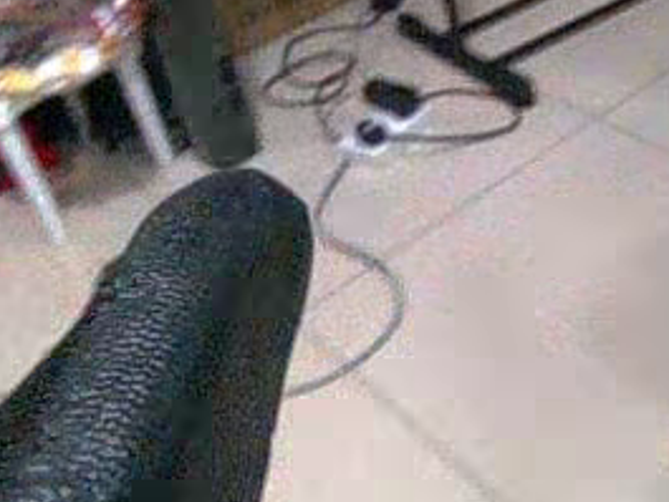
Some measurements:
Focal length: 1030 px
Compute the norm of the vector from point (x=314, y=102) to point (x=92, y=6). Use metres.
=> 0.42 metres
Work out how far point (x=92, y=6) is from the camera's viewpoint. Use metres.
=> 1.42 metres
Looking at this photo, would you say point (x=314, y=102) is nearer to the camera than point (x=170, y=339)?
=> no
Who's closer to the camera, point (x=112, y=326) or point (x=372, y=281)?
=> point (x=112, y=326)
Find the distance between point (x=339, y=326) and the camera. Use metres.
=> 1.30 metres
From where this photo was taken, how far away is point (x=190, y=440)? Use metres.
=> 0.07 metres
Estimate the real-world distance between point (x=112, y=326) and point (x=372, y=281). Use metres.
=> 1.28 metres
